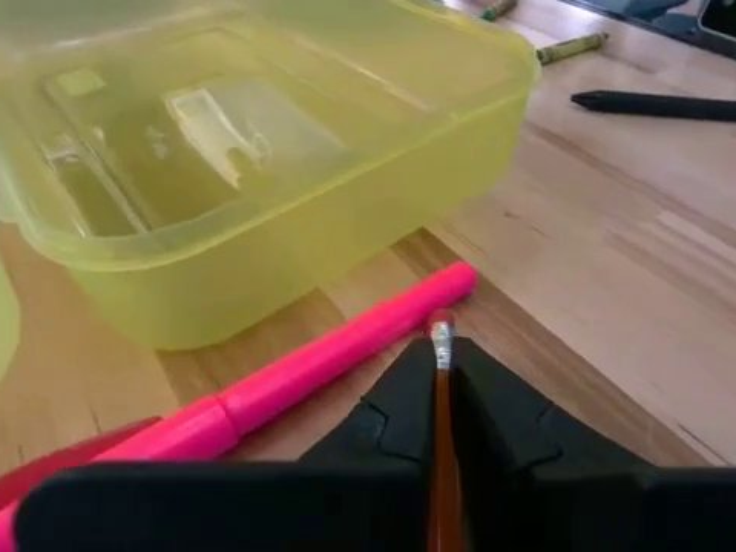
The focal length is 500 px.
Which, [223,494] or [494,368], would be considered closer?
[223,494]

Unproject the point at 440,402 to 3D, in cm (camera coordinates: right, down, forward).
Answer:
(1.3, 2.3, 9.0)

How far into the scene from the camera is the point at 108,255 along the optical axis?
0.340ft

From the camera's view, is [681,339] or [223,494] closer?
[223,494]

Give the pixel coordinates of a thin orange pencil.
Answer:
[442,422]

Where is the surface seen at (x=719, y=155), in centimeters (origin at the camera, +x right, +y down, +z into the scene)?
(13.6, -4.7, 18.3)

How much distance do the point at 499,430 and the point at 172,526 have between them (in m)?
0.043

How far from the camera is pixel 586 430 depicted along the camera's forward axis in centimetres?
6.4

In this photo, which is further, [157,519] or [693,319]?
[693,319]

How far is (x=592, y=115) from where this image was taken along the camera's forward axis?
0.676ft

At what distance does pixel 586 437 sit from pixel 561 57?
0.246 m

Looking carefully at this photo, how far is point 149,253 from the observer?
0.106 meters

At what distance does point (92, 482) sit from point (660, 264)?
14.3cm

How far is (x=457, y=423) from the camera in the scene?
8.7 cm

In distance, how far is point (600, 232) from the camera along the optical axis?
14.6cm

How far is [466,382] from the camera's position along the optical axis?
8.2 centimetres

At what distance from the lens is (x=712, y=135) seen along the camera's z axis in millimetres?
196
